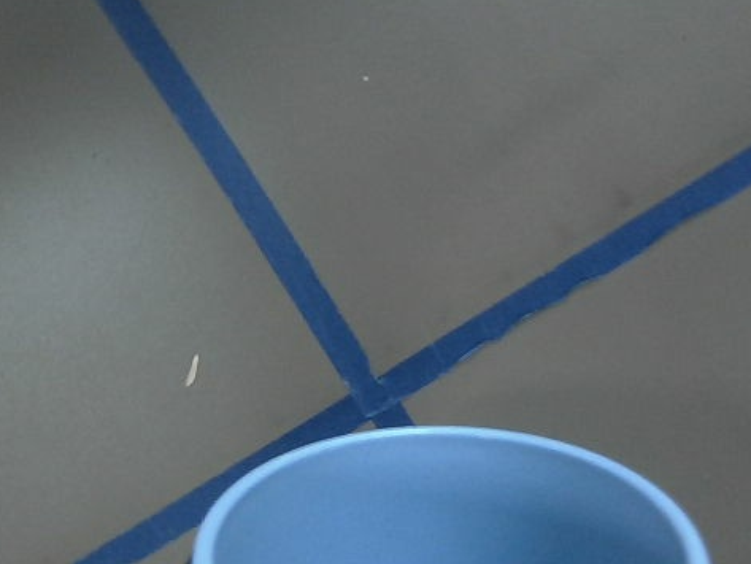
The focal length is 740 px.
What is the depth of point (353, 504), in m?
0.15
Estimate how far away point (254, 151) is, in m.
0.21
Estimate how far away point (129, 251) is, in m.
0.21
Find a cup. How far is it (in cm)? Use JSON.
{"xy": [418, 547], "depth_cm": 14.7}
